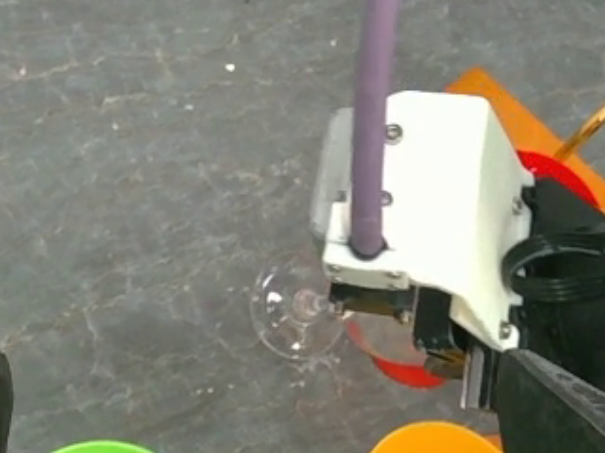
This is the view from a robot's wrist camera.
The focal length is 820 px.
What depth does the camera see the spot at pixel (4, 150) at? approx. 55 cm
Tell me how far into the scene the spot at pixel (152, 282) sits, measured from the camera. approx. 53 cm
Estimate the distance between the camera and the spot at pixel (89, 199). approx. 55 cm
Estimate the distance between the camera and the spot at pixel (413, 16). approx. 74 cm
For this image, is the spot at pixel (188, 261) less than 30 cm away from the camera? no
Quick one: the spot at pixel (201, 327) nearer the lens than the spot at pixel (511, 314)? no
